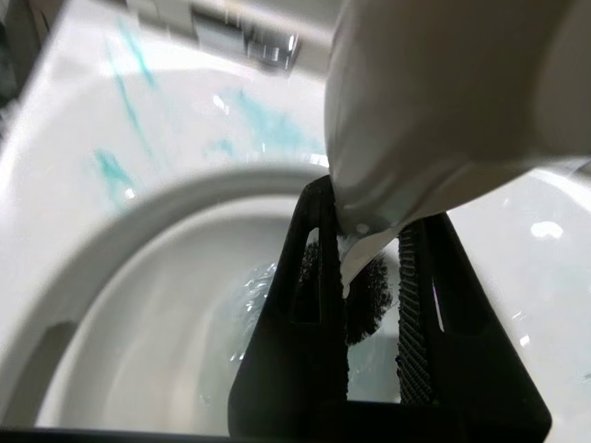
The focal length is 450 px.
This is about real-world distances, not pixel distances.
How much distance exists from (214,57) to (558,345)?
25.6 centimetres

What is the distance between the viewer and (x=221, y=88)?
0.26m

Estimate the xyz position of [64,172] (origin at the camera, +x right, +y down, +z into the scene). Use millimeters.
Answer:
(-130, -28, 259)

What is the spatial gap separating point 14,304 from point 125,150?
0.10m

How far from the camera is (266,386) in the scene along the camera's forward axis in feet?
0.23

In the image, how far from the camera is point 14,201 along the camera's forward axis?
25.7 cm

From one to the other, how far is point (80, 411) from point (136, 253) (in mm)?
117

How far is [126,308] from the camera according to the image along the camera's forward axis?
1.074 ft

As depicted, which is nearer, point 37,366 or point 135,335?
point 37,366

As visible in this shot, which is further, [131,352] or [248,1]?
[131,352]

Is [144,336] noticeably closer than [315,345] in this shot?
No

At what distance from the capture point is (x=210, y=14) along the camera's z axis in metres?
0.24

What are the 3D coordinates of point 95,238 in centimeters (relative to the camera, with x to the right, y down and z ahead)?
(-11.3, 0.9, 25.9)

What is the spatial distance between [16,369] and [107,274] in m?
0.07

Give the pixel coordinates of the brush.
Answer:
(432, 103)

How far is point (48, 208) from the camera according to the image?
256 millimetres

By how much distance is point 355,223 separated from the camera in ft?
0.34

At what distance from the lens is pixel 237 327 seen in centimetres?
40.4
